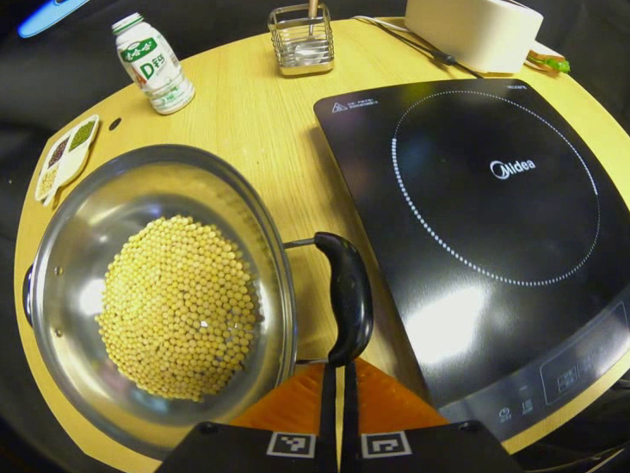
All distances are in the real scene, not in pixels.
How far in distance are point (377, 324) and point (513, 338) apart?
0.101 m

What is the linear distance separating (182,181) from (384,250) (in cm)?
17.9

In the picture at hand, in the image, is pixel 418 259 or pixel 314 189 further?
pixel 314 189

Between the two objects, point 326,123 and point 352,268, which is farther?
point 326,123

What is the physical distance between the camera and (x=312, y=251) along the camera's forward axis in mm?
218

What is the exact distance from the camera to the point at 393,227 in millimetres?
169

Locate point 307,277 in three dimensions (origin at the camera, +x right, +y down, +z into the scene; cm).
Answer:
(-0.6, 3.7, 21.3)

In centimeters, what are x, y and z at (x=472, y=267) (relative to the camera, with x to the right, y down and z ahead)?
(9.7, 2.2, 15.1)

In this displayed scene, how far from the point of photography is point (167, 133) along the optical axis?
1.023 ft

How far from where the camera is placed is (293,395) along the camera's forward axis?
9.7 cm

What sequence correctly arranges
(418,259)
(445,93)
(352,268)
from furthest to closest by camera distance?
1. (445,93)
2. (418,259)
3. (352,268)

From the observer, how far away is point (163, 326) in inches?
8.08

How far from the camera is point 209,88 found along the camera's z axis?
34.0 centimetres

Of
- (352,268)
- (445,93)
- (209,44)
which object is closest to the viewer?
(352,268)

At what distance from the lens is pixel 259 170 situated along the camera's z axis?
265 millimetres

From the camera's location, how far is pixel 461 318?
143 millimetres

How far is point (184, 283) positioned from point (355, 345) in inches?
6.43

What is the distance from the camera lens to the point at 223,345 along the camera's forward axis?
7.68 inches

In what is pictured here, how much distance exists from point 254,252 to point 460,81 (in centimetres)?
26.6

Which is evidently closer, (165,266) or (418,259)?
(418,259)

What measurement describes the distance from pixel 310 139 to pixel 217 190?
0.398 ft

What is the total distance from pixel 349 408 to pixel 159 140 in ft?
1.268

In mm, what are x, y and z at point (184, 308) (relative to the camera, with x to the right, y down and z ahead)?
(-112, 68, 209)
